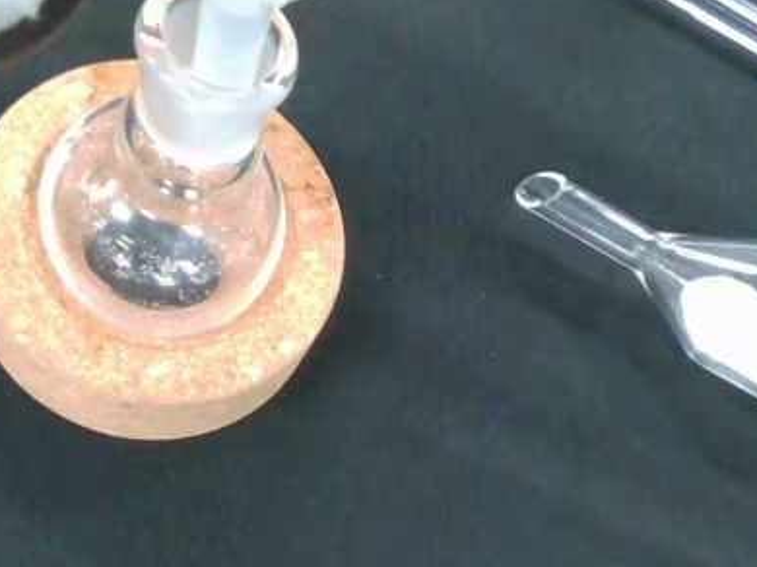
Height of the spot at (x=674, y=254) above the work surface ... 0.6 inches
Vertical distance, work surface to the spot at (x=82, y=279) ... 1.2 inches
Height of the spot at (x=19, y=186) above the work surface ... 1.1 inches
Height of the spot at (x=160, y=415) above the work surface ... 0.7 inches
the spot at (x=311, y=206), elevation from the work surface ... 1.1 inches
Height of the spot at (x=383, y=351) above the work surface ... 0.0 inches
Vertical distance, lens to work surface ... 10.2 inches
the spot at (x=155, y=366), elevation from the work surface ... 1.1 inches
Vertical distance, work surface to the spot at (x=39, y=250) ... 1.2 inches
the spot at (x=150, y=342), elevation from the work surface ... 1.1 inches
